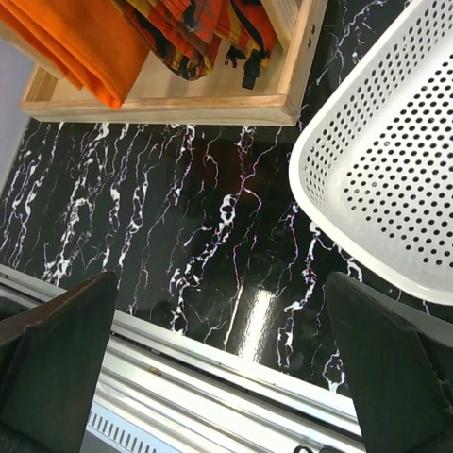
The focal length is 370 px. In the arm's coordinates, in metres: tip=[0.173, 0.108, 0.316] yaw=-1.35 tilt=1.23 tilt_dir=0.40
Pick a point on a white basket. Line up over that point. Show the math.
White basket: at (406, 167)
Where the gripper would land: (347, 323)
Error right in the image ~ 0.084 m
Error up in the image ~ 0.169 m
Image right, in the arm's axes = (cos(yaw), sin(yaw)) = (cos(-1.35), sin(-1.35)) = (0.219, -0.976)
Image up, in the arm's axes = (-sin(yaw), cos(yaw)) = (0.976, 0.219)
Move = error right * image right + error up * image up = 0.084 * (0.219, -0.976) + 0.169 * (0.976, 0.219) = (0.183, -0.045) m
New position = tip + move = (0.173, 0.108) + (0.183, -0.045) = (0.356, 0.063) m
Length of the move = sqrt(0.183**2 + (-0.045)**2) = 0.188 m
Lined up already (within 0.02 m)? 0.188 >= 0.02, so no
